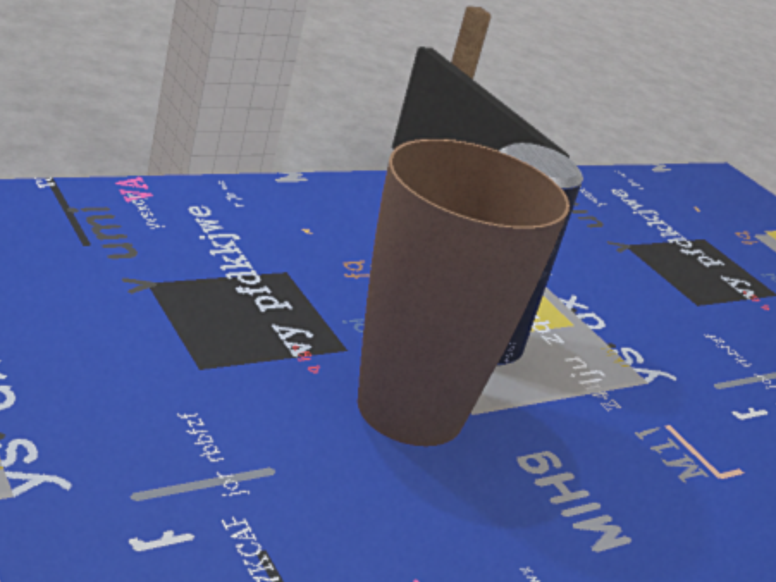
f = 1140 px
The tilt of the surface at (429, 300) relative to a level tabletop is 84 deg.
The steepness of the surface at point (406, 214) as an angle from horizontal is 87 deg.
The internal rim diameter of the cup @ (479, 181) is 9.3 centimetres.
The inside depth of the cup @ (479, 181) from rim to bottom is 14.7 centimetres.
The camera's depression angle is 30 deg.
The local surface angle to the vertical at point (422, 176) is 4 deg.
